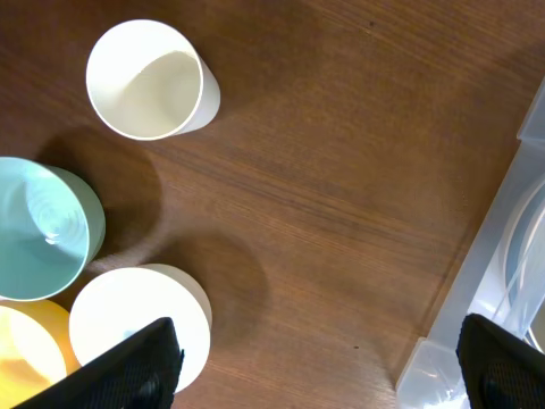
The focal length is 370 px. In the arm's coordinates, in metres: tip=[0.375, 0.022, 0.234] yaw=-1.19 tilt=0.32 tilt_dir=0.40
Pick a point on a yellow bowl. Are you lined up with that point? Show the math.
Yellow bowl: at (16, 351)
Going straight down, the gripper lands at: (324, 206)
Error right in the picture ≈ -0.302 m
Error up in the picture ≈ -0.148 m
Picture right, in the arm's axes = (cos(yaw), sin(yaw)) = (cos(-1.19), sin(-1.19)) = (0.372, -0.928)
Picture up, in the arm's axes = (-sin(yaw), cos(yaw)) = (0.928, 0.372)
Move = error right · picture right + error up · picture up = -0.302 · (0.372, -0.928) + (-0.148) · (0.928, 0.372) = (-0.250, 0.225) m
Target = tip + move = (0.375, 0.022) + (-0.250, 0.225) = (0.125, 0.247) m
Length of the move = √((-0.250)² + 0.225²) = 0.336 m
Lined up (within 0.02 m)? 0.336 ≥ 0.02, so no
